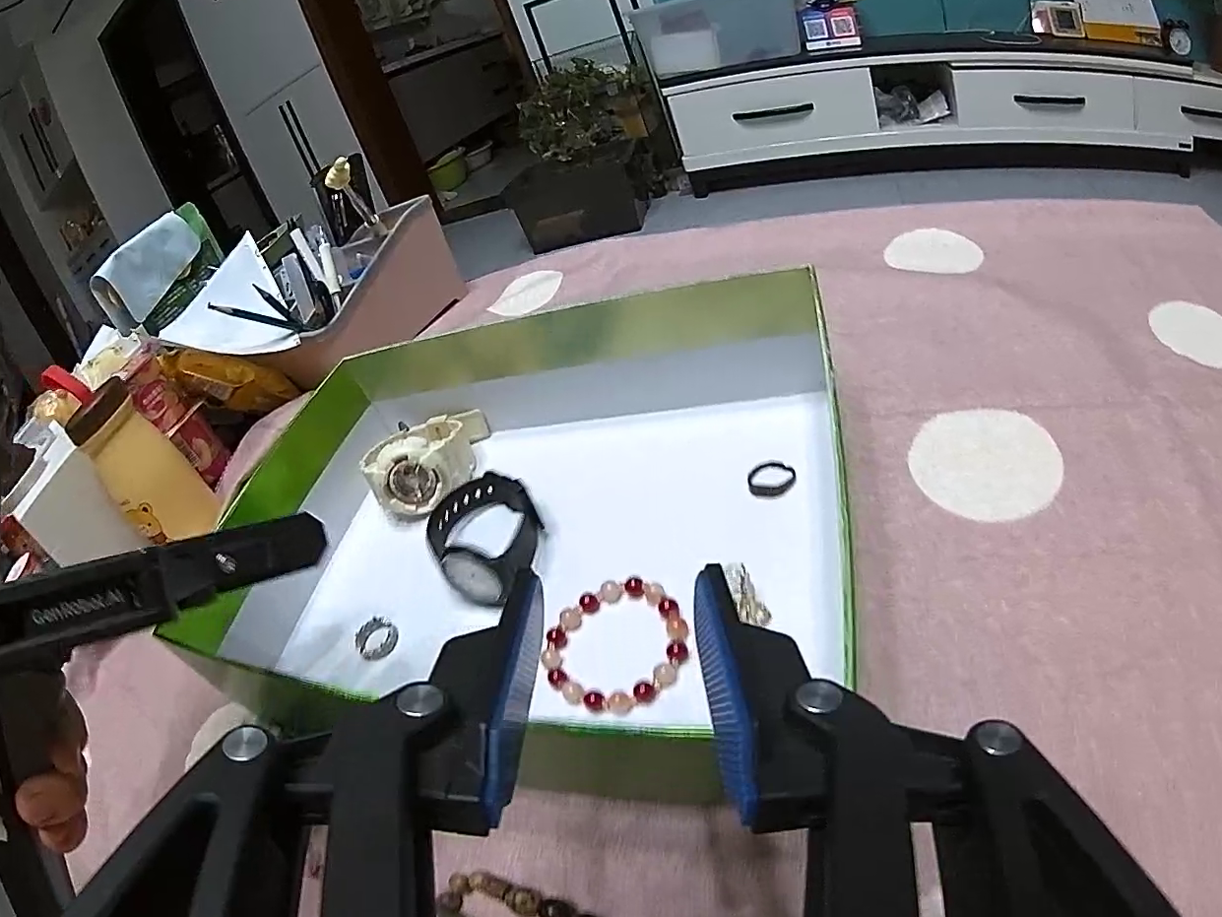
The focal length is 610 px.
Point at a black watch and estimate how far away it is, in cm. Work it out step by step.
Location: (475, 574)
Edge pixels: (440, 566), (538, 515)
Size in the image = √((538 − 440)² + (566 − 515)²) = 110 px
Actual size ≈ 4.8 cm
Distance from the camera = focal length × actual size / size in the image = 610 × 4.8 / 110 = 26.6 cm
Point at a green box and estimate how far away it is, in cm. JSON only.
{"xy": [633, 415], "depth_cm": 32.7}
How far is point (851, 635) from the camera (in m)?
0.123
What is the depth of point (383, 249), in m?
0.466
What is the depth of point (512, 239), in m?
2.028
